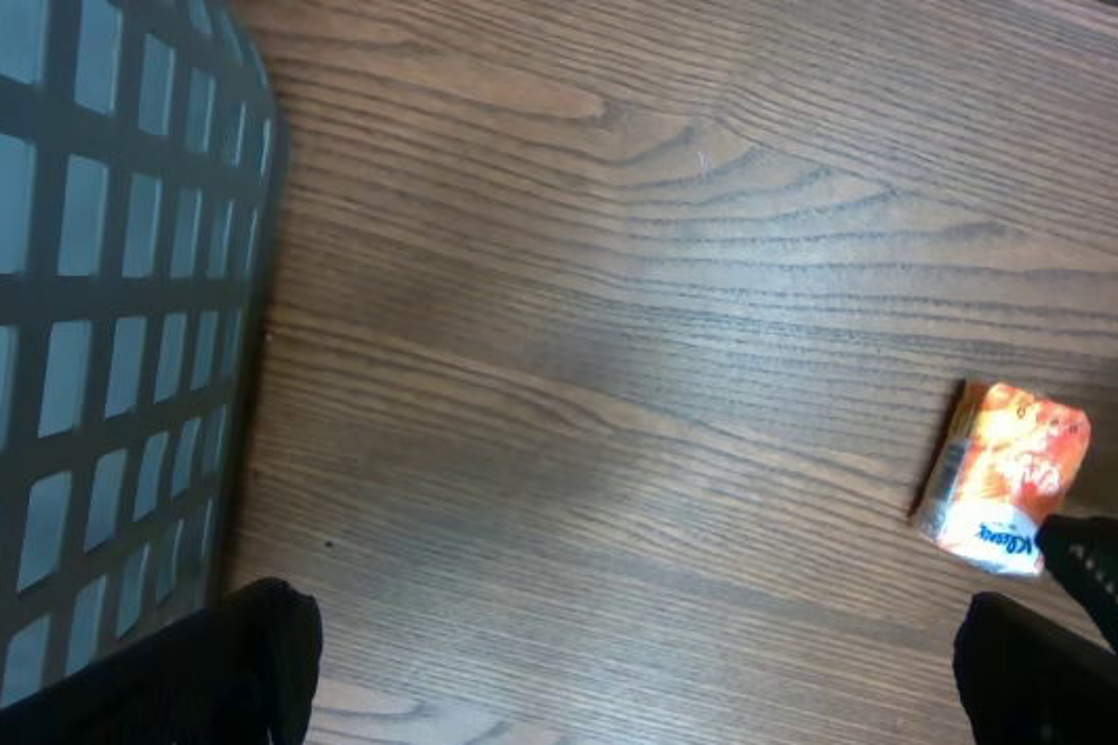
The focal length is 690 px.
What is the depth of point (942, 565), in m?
0.323
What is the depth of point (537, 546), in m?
0.312
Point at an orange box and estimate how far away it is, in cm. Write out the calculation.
Position in the image: (1017, 438)
Opposite edges: (970, 561), (1033, 393)
Apparent span = √((1033 - 970)² + (561 - 393)²) = 179 px
Physical span ≈ 7.6 cm
Depth = focal length · physical span / apparent span = 690 · 7.6 / 179 = 29.3 cm
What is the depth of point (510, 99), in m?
0.289
